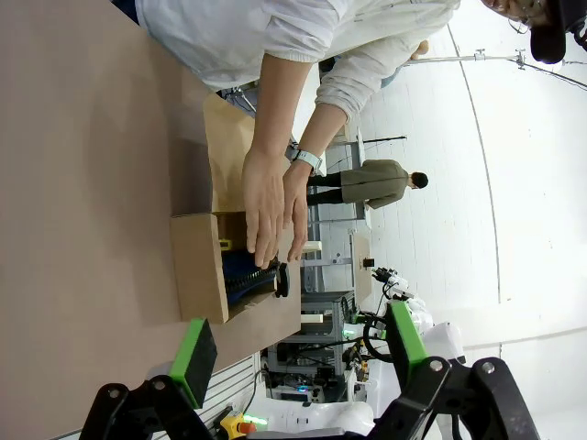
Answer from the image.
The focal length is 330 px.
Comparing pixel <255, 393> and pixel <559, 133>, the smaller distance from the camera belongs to pixel <255, 393>.
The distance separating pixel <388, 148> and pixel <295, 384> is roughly 3.4 metres.
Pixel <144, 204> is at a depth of 0.5 metres.
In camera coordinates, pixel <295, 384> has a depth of 2.7 metres.
